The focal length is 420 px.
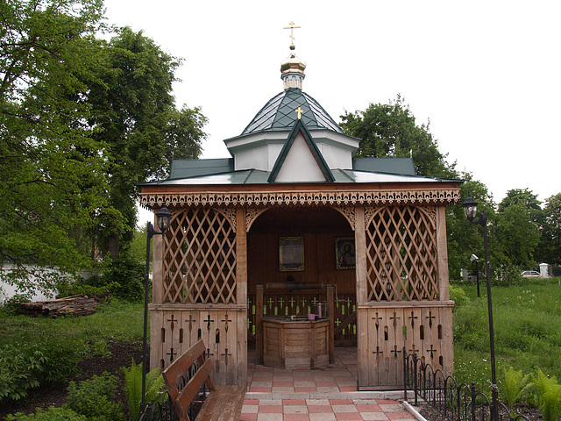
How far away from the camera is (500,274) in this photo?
78.2ft

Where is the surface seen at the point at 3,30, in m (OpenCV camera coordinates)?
(-4.85, -3.15, 7.30)

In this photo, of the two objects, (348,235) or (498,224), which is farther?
(498,224)

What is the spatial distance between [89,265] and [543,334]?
397 inches

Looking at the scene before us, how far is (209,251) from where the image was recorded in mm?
6277

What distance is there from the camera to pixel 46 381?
6.25m

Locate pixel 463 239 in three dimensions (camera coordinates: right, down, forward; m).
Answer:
(9.66, 1.55, 22.09)

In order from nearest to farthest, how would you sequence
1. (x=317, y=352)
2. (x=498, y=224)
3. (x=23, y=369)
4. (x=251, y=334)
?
(x=23, y=369)
(x=317, y=352)
(x=251, y=334)
(x=498, y=224)

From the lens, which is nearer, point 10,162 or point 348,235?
point 10,162

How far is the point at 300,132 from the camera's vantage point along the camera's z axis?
7004 millimetres

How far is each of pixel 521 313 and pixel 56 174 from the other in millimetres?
12660

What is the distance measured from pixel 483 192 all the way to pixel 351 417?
21644mm

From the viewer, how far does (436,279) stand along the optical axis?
6.33 m

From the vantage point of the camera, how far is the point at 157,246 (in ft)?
20.4

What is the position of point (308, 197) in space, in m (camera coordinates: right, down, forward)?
(0.41, -0.19, 6.16)

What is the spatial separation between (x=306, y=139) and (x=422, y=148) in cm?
1824

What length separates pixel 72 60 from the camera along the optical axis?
25.0 ft

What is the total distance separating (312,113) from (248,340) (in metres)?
5.40

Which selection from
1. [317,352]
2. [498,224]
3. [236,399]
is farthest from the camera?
[498,224]

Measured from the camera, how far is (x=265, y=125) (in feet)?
32.1

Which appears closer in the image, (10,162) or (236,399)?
(236,399)

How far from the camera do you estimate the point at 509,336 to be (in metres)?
9.49

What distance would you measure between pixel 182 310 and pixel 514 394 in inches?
181
